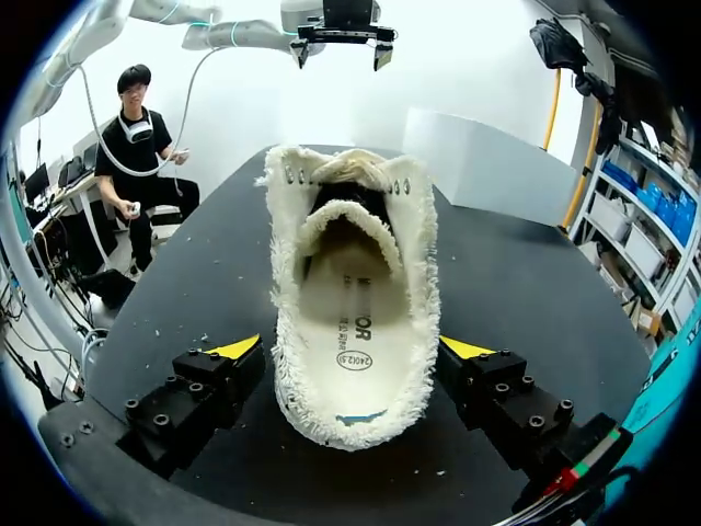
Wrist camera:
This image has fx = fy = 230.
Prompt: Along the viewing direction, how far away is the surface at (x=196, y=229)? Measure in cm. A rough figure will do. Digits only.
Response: 22

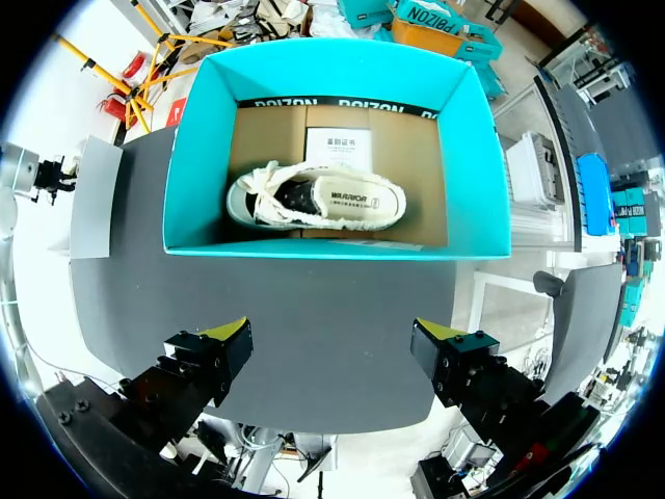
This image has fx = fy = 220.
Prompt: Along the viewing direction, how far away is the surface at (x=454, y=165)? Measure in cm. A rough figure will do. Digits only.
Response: 31

